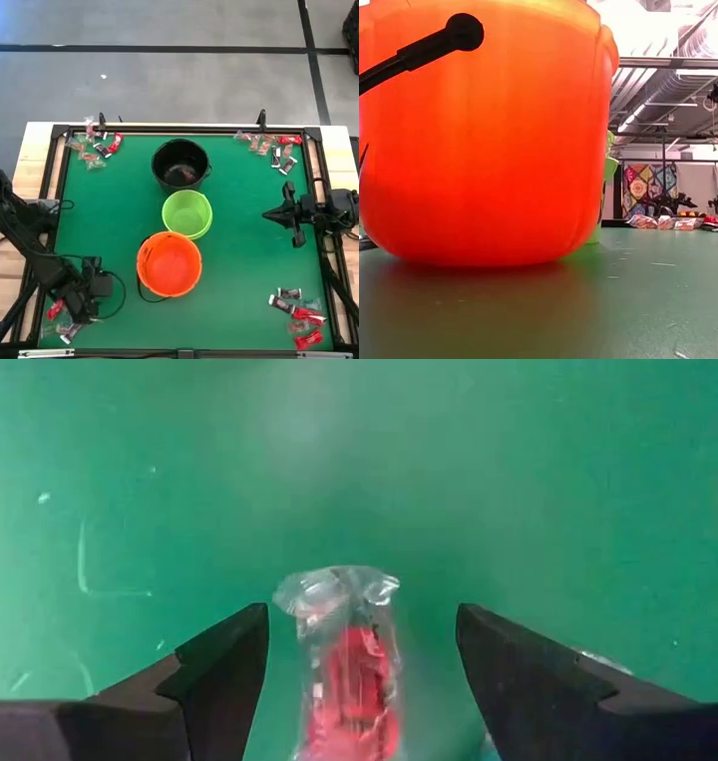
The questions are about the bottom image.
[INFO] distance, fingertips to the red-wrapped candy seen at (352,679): 2.0cm
